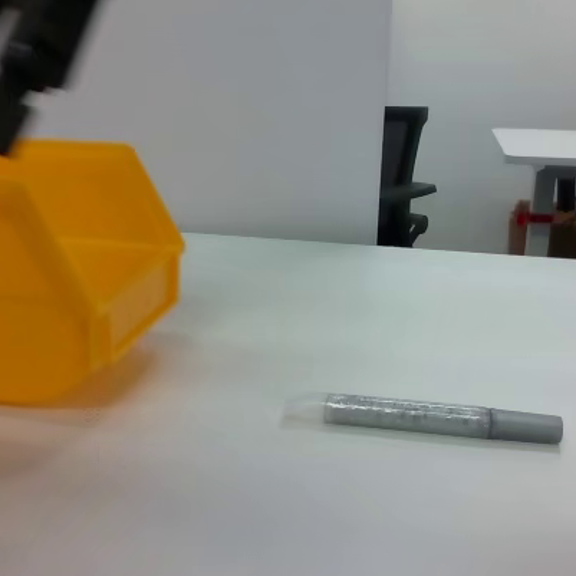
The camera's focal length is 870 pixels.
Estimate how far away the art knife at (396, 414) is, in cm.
41.9
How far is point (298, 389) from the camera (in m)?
0.475
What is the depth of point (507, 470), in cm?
39.3
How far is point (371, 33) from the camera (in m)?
0.781
